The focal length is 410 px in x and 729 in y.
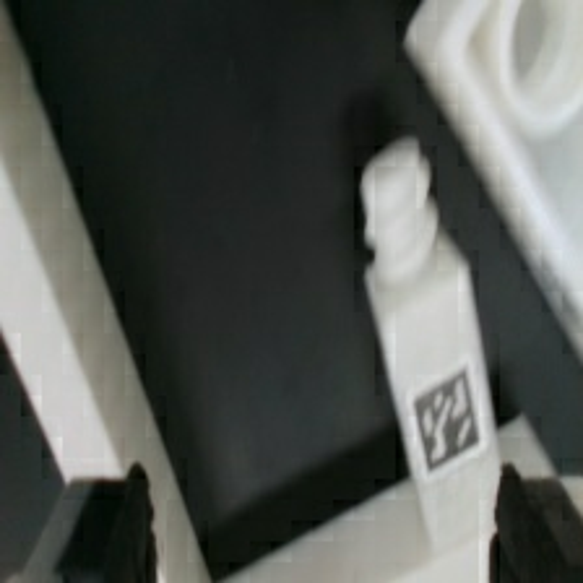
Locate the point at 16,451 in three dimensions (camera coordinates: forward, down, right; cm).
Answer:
(17.4, 3.9, -11.8)

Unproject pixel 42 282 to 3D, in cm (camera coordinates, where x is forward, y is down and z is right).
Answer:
(13.1, -0.1, -8.0)

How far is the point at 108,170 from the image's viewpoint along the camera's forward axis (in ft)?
0.50

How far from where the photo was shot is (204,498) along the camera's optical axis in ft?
0.61

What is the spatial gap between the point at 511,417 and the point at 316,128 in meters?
0.12

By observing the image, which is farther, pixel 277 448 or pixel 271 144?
pixel 277 448

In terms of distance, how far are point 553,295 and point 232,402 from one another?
0.14 metres

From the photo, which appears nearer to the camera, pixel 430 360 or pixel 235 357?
pixel 430 360

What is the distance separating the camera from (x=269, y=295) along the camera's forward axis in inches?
6.59

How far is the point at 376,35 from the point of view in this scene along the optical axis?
14.9cm

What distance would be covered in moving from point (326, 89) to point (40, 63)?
3.97 inches

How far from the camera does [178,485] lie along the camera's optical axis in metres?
0.18

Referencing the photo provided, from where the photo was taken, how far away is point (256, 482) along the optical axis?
18.6 centimetres

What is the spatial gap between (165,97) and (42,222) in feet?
0.15

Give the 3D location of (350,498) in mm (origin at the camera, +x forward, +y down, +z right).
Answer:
(190, 55, 25)

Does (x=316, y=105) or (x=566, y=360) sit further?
(x=566, y=360)

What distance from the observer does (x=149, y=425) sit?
0.555 feet

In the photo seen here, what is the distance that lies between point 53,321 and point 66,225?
0.02 m

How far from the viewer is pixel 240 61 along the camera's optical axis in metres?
0.15

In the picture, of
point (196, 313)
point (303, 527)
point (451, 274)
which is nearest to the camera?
point (451, 274)

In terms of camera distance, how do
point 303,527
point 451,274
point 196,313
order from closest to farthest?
point 451,274
point 196,313
point 303,527

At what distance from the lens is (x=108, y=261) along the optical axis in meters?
0.16
